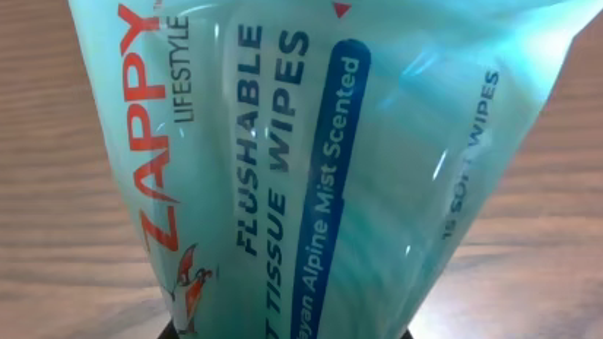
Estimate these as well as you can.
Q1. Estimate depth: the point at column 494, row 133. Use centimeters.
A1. 18.2 cm.

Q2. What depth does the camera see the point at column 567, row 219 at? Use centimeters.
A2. 18.6 cm.

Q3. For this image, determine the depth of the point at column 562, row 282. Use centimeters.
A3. 18.8 cm.

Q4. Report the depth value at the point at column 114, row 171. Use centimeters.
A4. 18.1 cm.

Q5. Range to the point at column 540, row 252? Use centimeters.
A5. 18.7 cm.

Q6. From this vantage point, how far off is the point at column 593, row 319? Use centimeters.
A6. 18.9 cm.

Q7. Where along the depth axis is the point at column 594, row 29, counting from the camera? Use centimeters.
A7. 17.9 cm.

